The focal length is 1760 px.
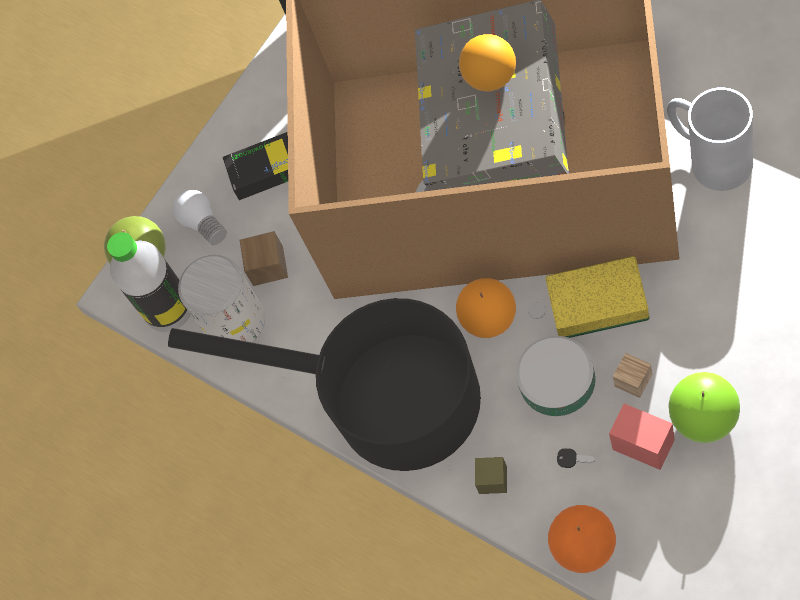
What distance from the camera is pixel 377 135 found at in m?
2.133

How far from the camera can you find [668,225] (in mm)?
1917

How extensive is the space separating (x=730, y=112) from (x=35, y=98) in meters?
1.449

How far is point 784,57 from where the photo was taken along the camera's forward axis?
2076 mm

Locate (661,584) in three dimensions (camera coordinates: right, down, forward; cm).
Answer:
(27.4, 29.8, 184.7)

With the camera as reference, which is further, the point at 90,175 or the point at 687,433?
the point at 90,175

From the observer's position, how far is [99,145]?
116.65 inches

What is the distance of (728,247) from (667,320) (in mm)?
112

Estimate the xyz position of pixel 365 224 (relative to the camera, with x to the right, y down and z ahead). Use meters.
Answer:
(-0.037, -0.081, 1.888)

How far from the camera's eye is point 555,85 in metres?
1.966

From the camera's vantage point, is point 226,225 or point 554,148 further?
point 226,225

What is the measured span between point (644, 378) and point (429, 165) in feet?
1.089

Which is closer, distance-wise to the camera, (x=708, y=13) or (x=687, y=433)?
(x=687, y=433)

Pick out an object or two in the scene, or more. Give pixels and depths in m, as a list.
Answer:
- cube (263, 258): 2.047 m
- pot (380, 380): 1.998 m

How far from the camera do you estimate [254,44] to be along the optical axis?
2.988 meters

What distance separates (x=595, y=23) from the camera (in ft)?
6.824

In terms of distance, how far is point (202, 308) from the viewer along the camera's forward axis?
1.958 meters

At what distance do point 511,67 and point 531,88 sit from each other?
0.037 m
